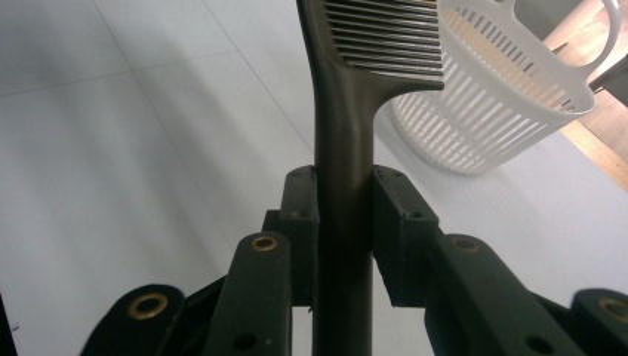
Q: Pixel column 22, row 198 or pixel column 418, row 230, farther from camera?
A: Pixel column 22, row 198
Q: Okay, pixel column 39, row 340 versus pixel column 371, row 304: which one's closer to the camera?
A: Pixel column 371, row 304
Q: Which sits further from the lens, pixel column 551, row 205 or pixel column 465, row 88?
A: Pixel column 551, row 205
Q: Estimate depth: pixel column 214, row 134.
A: 24.2 centimeters
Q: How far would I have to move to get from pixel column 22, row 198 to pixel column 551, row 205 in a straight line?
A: 41.4 centimeters
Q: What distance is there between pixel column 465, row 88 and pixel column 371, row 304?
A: 19.2 centimeters
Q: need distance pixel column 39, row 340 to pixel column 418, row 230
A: 18.8 centimeters
